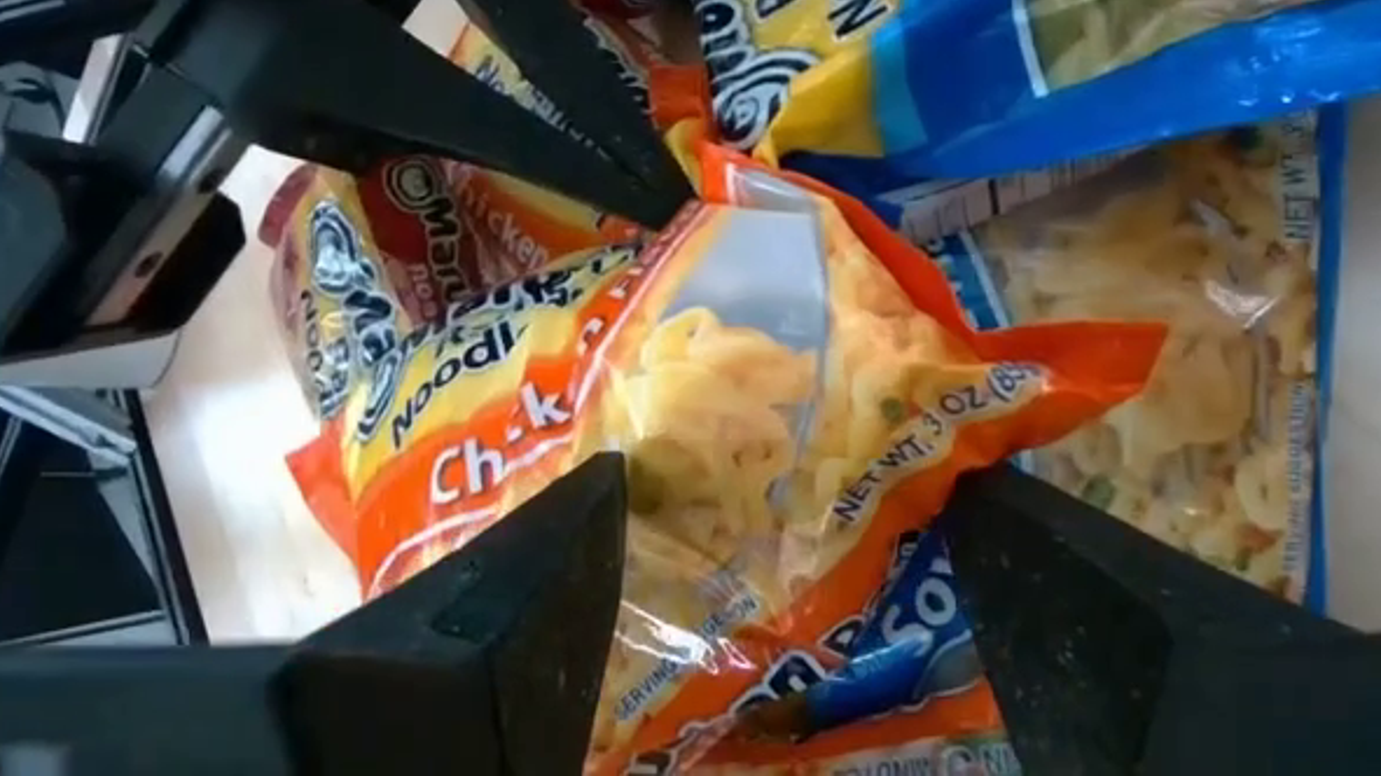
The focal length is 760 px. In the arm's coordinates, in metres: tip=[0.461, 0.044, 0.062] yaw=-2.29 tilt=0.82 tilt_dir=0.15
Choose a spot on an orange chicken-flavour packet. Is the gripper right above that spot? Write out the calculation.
Orange chicken-flavour packet: pixel (737, 403)
Spot straight below the gripper: (783, 487)
Error right in the image ≈ 0.002 m
Error up in the image ≈ 0.011 m
Image right, in the arm's axes = (cos(yaw), sin(yaw)) = (cos(-2.29), sin(-2.29)) = (-0.659, -0.752)
Image up, in the arm's axes = (-sin(yaw), cos(yaw)) = (0.752, -0.659)
Move = error right × image right + error up × image up = 0.002 × (-0.659, -0.752) + 0.011 × (0.752, -0.659) = (0.007, -0.009) m
New position = tip + move = (0.461, 0.044) + (0.007, -0.009) = (0.468, 0.035) m
Length of the move = √(0.007² + (-0.009)²) = 0.011 m
Lined up (within 0.02 m)? 0.011 < 0.02, so yes
